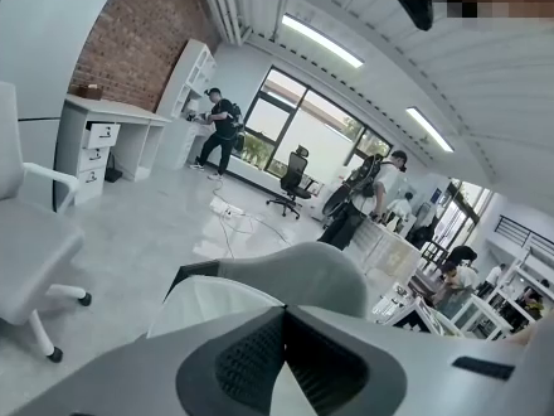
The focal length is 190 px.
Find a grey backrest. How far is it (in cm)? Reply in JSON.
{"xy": [312, 274], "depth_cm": 55.2}
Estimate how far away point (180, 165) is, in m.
2.71
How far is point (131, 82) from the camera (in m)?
1.48
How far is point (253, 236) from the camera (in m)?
2.06
